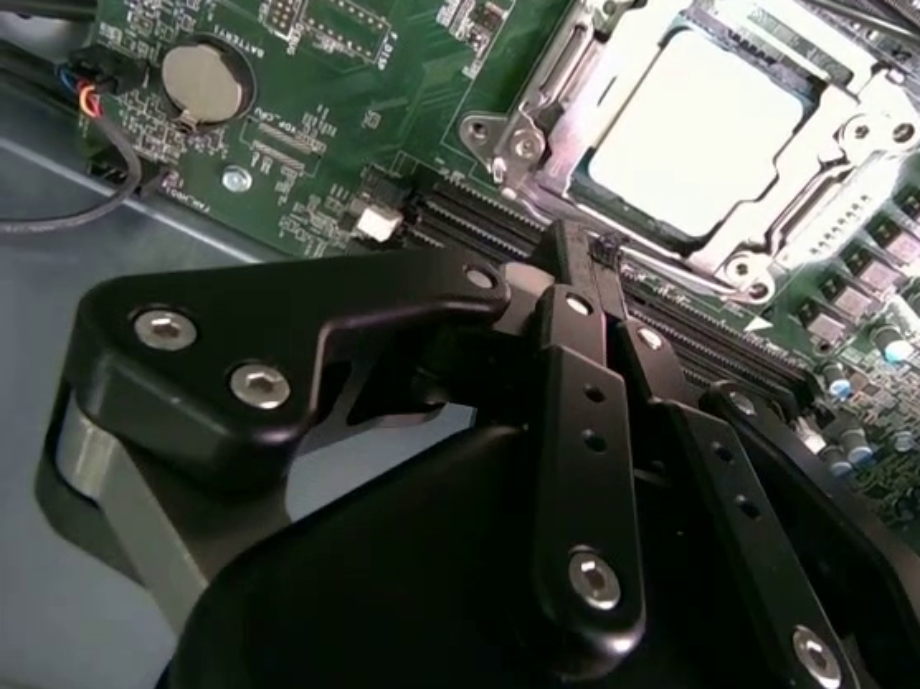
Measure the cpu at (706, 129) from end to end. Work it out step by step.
Actual span ≈ 4.3 cm
Opposite edges: (650, 215), (749, 65)
Span in pixels = √((749 - 650)² + (215 - 65)²) = 180 px
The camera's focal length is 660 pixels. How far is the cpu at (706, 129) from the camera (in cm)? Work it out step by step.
Distance from the camera = focal length × actual span / span in pixels = 660 × 4.3 / 180 = 15.8 cm
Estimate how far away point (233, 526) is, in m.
0.07
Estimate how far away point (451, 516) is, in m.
0.07
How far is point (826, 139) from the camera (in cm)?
16.2
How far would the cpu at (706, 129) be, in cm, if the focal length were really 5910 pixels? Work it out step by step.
Distance from the camera = focal length × actual span / span in pixels = 5910 × 4.3 / 180 = 141.2 cm
